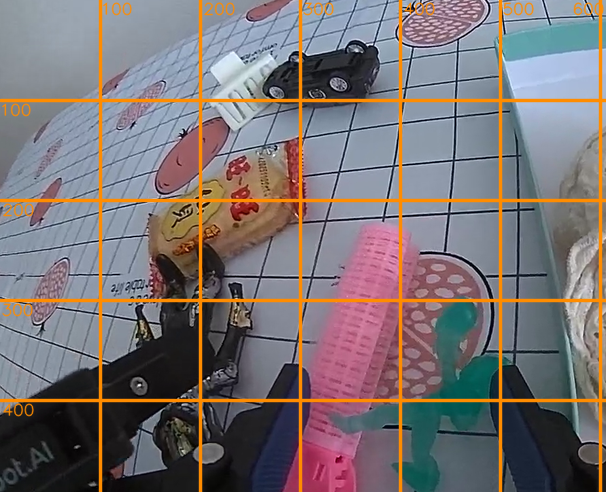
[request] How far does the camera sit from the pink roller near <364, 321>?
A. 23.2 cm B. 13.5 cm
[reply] B.
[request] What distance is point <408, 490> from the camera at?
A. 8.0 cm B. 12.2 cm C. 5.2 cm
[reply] B.
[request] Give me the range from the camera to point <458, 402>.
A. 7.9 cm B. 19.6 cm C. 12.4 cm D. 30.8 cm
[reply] C.
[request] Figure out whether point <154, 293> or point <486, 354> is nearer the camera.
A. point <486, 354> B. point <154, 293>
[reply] A.
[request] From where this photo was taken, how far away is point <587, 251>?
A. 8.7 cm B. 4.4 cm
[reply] A.
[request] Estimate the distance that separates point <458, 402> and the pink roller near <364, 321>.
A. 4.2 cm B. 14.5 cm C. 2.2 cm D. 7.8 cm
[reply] A.
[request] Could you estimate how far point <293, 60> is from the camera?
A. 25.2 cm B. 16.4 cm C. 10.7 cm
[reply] A.
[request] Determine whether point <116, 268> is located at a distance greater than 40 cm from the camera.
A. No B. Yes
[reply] A.
